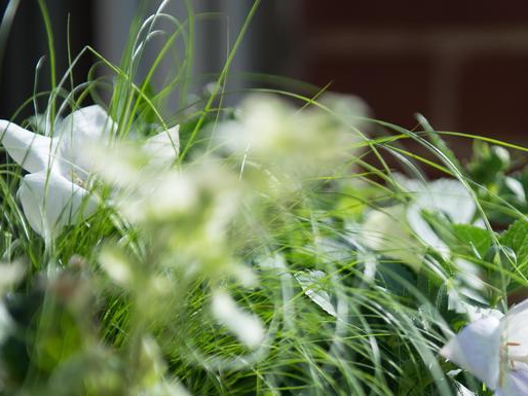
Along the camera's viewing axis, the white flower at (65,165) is 723 mm out.
